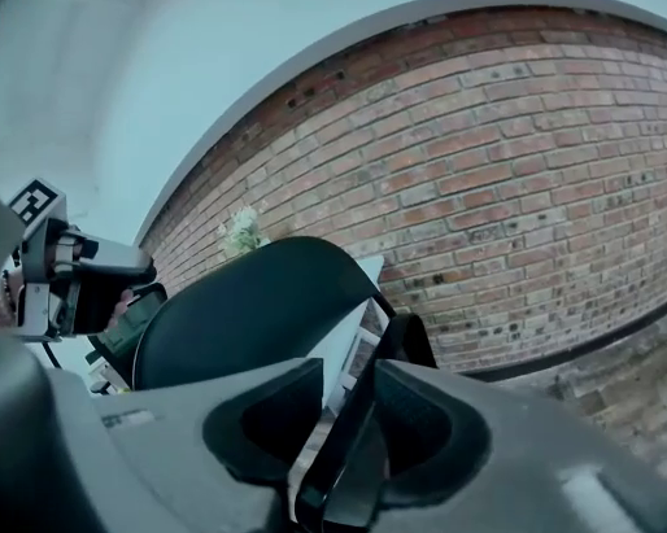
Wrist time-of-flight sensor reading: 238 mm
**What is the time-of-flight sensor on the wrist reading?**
238 mm

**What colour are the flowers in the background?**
The flowers are white.

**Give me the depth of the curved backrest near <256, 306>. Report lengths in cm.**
25.8 cm

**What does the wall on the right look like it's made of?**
Brick

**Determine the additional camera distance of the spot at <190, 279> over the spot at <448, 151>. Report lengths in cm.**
78.4 cm

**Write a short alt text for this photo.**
Robot gripper by a chair and patterned wall

